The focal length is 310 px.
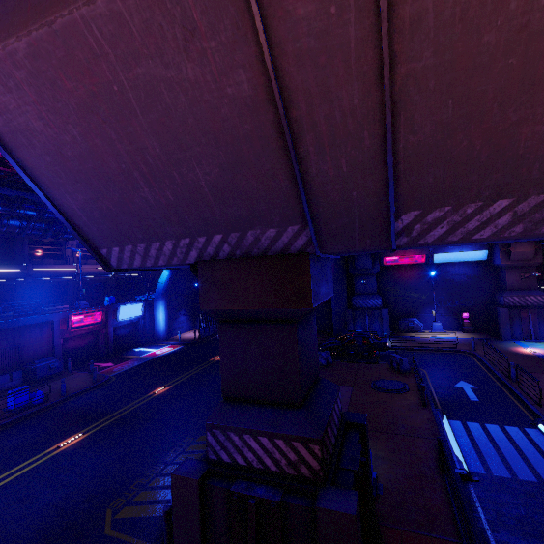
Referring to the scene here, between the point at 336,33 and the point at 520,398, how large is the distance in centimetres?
1969

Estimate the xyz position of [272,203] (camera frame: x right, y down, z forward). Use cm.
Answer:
(-1, -129, 571)

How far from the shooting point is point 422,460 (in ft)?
38.3

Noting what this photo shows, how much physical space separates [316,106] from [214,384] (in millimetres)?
19679

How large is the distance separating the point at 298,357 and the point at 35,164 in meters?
6.91

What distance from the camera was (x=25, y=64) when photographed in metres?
4.63

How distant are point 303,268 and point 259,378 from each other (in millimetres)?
2851

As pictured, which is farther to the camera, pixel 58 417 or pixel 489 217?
pixel 58 417

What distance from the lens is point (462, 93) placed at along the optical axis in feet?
12.9

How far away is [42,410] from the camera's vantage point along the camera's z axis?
58.4 ft

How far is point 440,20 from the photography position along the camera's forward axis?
3.45 metres

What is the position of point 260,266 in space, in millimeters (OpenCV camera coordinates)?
(-269, -146, 6800)

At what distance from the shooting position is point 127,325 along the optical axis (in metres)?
33.0

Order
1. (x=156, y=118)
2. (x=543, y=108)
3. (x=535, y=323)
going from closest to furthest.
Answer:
(x=543, y=108) → (x=156, y=118) → (x=535, y=323)

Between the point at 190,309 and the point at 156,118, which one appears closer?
the point at 156,118

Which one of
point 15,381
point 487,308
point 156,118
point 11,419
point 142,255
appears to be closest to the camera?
point 156,118

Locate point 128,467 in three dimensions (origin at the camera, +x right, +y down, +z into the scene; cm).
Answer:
(-563, 756, 1219)

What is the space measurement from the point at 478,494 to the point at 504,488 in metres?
0.97

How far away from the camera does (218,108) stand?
4.61 m

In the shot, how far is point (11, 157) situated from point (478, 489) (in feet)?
51.4

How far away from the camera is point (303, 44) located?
3.83 meters

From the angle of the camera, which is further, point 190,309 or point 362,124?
point 190,309

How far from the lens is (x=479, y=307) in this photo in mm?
31274
